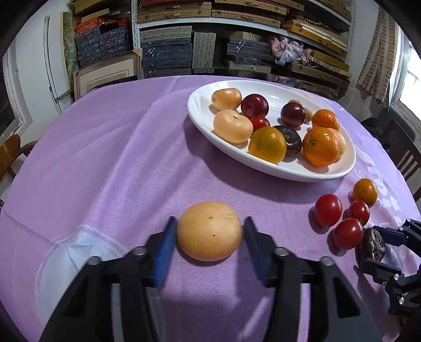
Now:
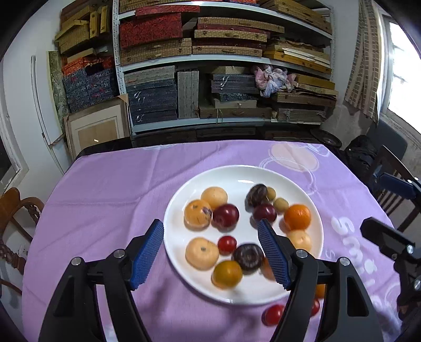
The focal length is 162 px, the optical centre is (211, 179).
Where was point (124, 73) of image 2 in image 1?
[140, 30]
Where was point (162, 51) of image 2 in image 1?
[181, 12]
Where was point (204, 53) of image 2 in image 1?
[223, 17]
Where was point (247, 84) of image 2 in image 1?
[263, 51]
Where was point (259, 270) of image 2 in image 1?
[297, 158]
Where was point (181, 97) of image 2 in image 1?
[195, 56]
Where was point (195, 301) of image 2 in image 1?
[221, 187]
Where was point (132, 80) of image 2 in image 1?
[148, 37]
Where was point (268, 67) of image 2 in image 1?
[285, 39]
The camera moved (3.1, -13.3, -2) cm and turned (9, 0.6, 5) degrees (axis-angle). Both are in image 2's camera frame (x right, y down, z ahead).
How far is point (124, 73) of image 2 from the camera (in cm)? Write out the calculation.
Match in image 1: (140, 30)
Lens distortion: too large to triangulate
Depth ≈ 90.6 cm
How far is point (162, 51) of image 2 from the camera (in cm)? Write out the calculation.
Match in image 1: (181, 12)
Lens distortion: too large to triangulate
Depth ≈ 83.1 cm
